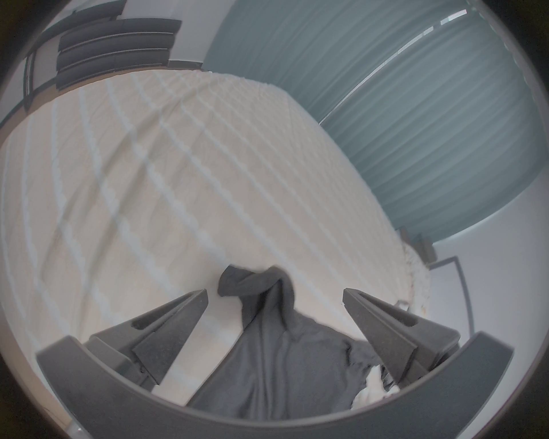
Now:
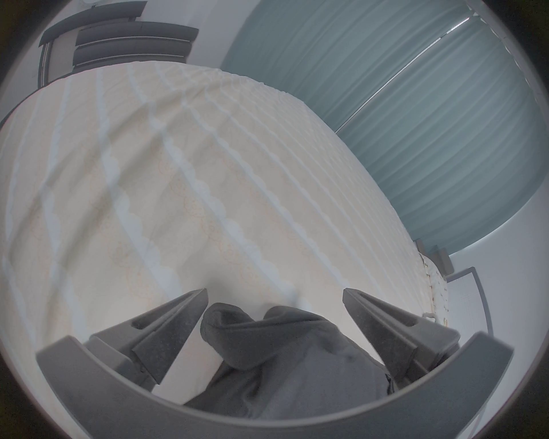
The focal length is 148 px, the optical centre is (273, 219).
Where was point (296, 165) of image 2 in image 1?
[264, 170]
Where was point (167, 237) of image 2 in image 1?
[158, 247]
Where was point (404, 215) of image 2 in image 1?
[388, 203]
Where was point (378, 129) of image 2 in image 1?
[363, 119]
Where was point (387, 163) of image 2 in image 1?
[372, 153]
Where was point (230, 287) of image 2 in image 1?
[203, 278]
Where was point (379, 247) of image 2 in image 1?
[346, 240]
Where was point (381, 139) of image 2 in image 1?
[366, 129]
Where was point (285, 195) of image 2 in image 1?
[249, 202]
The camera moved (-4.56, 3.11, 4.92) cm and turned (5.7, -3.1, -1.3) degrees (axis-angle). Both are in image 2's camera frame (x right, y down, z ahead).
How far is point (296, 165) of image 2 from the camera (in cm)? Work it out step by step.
Same point in image 1: (264, 170)
Lens distortion: small
With the camera's turn undone = (264, 170) rotated by (-5.7, 3.1, 1.3) degrees = (273, 186)
Parallax in x = 273 - 296 = -23 px
Pixels from centre = 273 - 273 = 0 px
Depth = (focal length · move right - pixels from centre · move ahead) / parallax = (148 · (-4.56) - 0 · 4.92) / (-23) = (-674.88 - 0) / (-23) = -674.88 / (-23) = 29.3 cm
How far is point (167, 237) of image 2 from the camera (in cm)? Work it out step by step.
Same point in image 1: (158, 247)
Lens distortion: too large to triangulate
Depth by eye ≈ 10.4 cm
